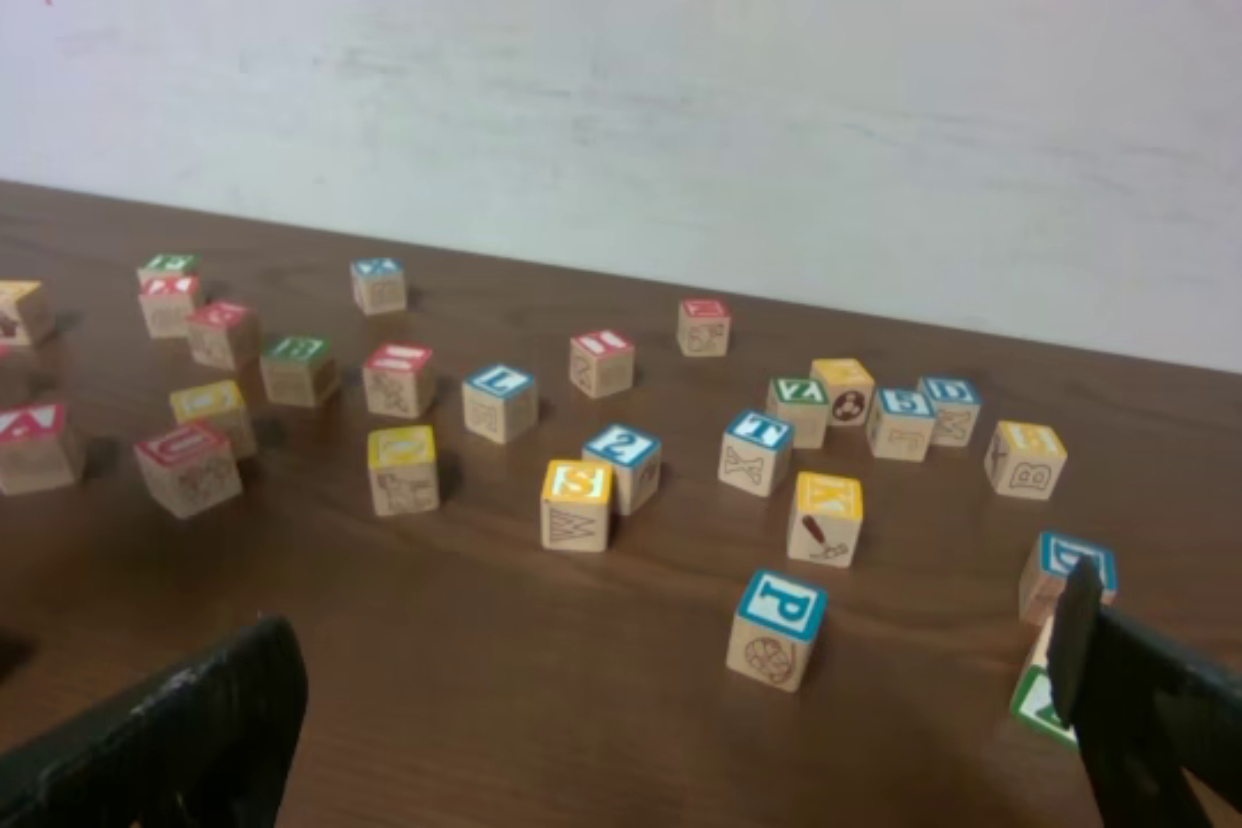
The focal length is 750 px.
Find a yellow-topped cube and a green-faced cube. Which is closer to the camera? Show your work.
Yellow-topped cube: at (826, 520), depth ≈ 34.1 cm
Green-faced cube: at (300, 366), depth ≈ 41.5 cm
Depths: 34.1 < 41.5
Closer: yellow-topped cube
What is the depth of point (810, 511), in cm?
34.1
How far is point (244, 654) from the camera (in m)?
0.082
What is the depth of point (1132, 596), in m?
0.357
